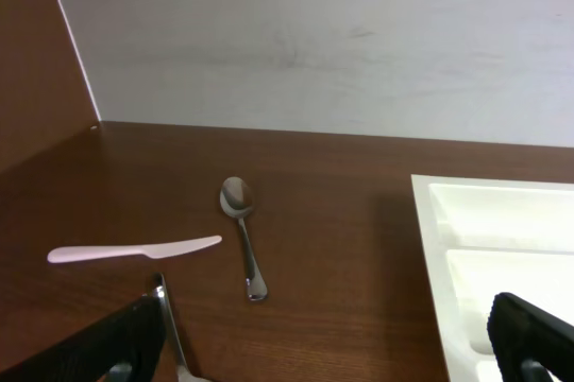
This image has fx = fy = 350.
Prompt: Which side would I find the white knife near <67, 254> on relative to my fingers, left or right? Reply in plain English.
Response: With the gripper as reference, the white knife near <67, 254> sits to the left.

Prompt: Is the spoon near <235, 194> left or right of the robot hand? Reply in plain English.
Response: To center on the spoon near <235, 194>, the arm must translate left.

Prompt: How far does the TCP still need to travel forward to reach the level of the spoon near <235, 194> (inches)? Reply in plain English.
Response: In the gripper's forward direction, the gap from the tips to the spoon near <235, 194> measures 12 inches.

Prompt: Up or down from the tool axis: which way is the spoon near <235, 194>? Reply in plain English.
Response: For pointing at the spoon near <235, 194>, the required vertical shift in the gripper's own frame is down.

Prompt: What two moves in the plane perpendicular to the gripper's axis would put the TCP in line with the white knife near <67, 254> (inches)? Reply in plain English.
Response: The in-plane displacement from the gripper axis to the white knife near <67, 254> amounts to 11 inches left and 6 inches down.

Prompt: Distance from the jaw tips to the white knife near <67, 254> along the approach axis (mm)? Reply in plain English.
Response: Depth-wise, along the approach, the white knife near <67, 254> lies in front of the fingers by 221 millimetres.

